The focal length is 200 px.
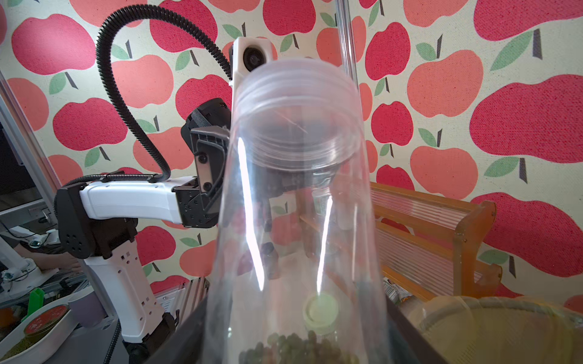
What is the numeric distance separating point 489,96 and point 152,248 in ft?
3.459

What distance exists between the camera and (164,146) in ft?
2.243

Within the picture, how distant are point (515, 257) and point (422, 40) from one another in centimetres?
51.4

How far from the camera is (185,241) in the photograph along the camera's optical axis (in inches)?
30.26

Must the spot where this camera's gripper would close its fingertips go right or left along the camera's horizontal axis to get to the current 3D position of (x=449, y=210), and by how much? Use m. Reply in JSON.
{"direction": "right", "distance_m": 0.266}

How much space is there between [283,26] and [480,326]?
2.765 feet

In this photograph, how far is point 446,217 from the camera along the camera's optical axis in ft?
1.083

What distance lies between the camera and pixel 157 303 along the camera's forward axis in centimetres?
44.6

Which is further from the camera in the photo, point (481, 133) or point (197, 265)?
point (197, 265)

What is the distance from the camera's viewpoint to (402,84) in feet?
1.990

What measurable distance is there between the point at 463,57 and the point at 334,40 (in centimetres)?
45.8

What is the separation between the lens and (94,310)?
0.670m

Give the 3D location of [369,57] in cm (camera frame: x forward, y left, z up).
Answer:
(71.1, -26.6, 38.5)

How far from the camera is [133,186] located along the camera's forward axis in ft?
0.942

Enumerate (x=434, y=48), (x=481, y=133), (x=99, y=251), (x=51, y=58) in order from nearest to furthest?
1. (x=99, y=251)
2. (x=481, y=133)
3. (x=434, y=48)
4. (x=51, y=58)

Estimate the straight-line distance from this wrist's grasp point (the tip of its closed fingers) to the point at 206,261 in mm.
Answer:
830

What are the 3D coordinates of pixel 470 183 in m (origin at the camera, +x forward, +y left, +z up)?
(0.489, -0.426, -0.019)

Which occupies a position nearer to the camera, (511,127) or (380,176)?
(511,127)

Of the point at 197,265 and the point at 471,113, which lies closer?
the point at 471,113

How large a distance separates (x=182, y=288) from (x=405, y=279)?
0.771m

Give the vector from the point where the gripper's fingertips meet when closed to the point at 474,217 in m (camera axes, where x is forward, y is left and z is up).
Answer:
(0.186, -0.251, -0.003)

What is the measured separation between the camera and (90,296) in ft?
2.177

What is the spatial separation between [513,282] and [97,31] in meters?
1.216

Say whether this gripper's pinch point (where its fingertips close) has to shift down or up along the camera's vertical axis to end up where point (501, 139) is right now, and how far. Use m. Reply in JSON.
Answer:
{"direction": "up", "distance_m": 0.119}

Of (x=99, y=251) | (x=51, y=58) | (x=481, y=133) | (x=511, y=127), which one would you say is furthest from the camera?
(x=51, y=58)

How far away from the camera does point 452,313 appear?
0.709 ft

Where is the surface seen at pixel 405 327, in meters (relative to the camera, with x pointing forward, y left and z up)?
(0.068, -0.038, -0.048)
